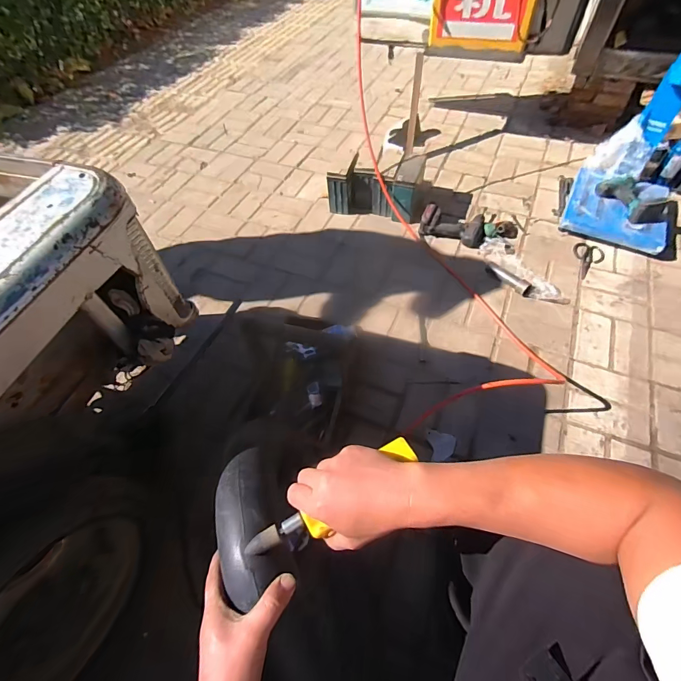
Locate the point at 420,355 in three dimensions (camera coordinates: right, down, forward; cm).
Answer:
(23.1, 4.4, 106.3)

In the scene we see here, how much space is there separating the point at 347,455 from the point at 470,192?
139.1cm

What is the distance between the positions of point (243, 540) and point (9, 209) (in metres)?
0.50

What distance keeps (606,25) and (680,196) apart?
2.297ft

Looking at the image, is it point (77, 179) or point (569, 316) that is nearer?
point (77, 179)

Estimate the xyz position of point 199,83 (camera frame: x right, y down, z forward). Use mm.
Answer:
(-807, -1471, 2116)

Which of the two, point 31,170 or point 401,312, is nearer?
point 31,170

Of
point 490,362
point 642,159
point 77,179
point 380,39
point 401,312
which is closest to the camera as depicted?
point 77,179

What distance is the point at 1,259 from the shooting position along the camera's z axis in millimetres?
413

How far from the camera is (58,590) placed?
0.54 meters

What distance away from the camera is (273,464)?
50.0 centimetres

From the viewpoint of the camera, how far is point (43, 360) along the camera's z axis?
570 mm

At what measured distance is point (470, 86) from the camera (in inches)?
77.00

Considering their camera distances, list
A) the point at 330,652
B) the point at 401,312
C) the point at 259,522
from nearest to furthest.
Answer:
1. the point at 259,522
2. the point at 330,652
3. the point at 401,312

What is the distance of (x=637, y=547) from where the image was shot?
297 mm

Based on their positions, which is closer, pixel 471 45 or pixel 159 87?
pixel 471 45

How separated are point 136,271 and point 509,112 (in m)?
1.92

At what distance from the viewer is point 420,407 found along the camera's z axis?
3.171ft

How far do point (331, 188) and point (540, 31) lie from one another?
89.7 cm

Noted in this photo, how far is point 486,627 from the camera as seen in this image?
392 mm

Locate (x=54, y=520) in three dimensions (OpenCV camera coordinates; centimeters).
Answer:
(-39.0, 24.6, 50.3)

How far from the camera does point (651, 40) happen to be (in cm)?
158.6

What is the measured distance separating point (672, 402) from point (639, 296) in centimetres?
36.9
